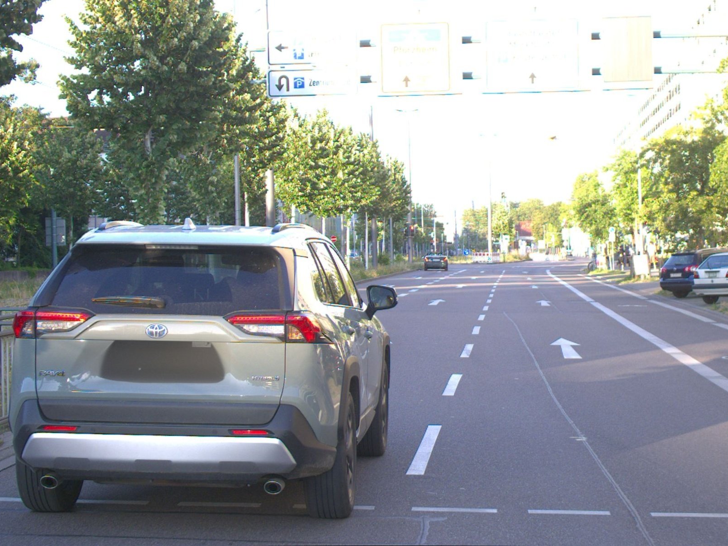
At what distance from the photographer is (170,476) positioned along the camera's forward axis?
7.45 m

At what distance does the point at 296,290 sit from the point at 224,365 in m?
0.66

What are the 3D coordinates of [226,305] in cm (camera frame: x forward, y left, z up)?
(917, 81, -19)

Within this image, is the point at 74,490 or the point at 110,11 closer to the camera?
the point at 74,490

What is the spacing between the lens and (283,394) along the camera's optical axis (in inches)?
295

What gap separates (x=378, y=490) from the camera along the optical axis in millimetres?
10448

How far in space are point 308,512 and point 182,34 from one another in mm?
20083

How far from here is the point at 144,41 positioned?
2701 centimetres

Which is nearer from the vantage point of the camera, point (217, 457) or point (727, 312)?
point (217, 457)

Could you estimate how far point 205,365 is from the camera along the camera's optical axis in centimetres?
748

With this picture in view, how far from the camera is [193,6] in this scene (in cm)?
2723

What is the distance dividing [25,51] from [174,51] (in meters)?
9.35

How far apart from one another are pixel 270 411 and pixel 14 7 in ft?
35.4

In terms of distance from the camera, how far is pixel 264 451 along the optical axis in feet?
24.5

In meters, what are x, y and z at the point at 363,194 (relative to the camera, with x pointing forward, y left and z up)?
(67.67, 0.00, 3.40)

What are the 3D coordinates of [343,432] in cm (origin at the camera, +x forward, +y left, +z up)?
(793, 10, -81)

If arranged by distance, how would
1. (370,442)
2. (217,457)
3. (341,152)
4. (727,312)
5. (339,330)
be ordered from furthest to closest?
(341,152) → (727,312) → (370,442) → (339,330) → (217,457)

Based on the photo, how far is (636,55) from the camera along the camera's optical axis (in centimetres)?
3959

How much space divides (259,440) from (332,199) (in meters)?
50.4

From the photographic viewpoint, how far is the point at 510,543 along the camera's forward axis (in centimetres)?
869

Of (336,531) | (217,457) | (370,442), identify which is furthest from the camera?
(370,442)

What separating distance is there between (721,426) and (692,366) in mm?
7287

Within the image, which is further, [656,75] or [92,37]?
[656,75]
